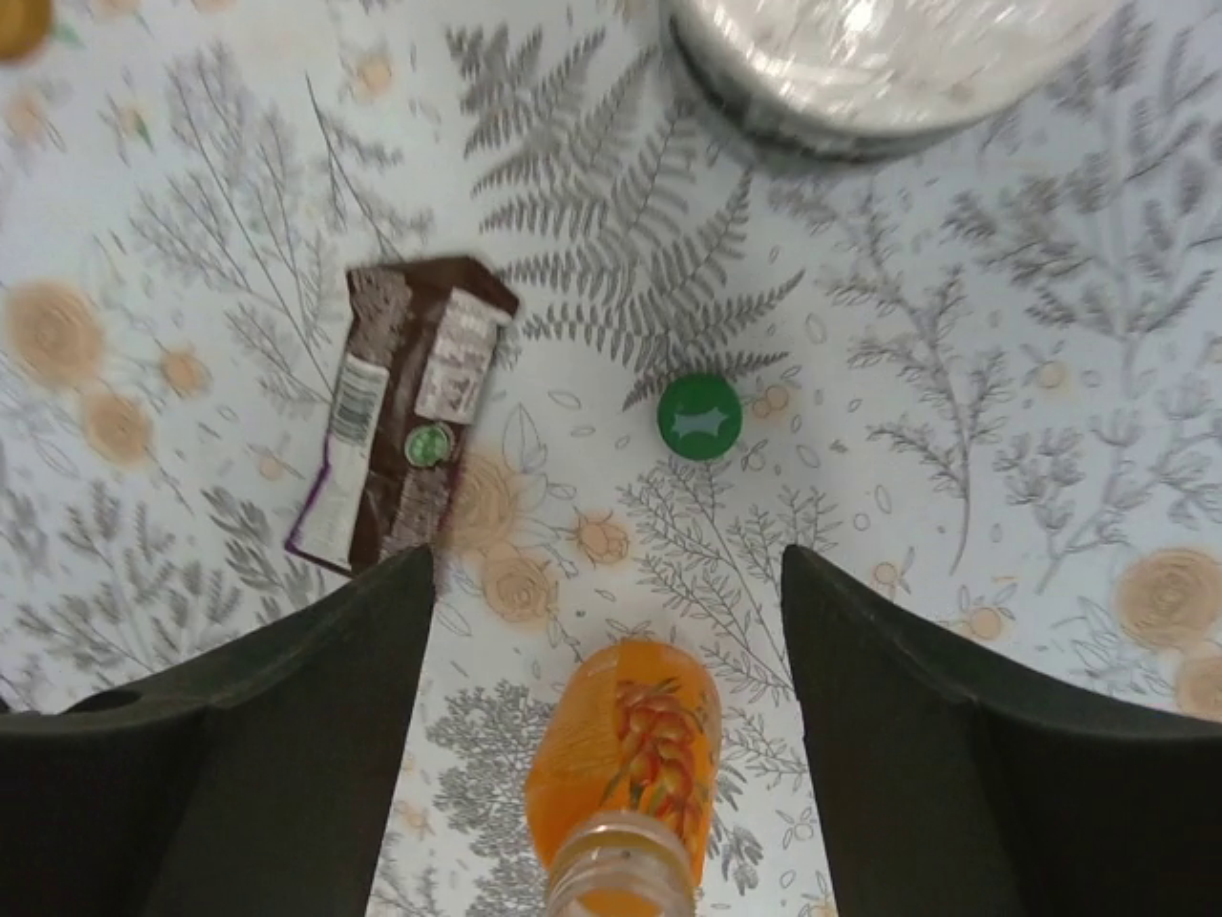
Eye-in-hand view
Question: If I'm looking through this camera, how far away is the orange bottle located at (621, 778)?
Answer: around 21.9 cm

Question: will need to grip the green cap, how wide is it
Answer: around 2.9 cm

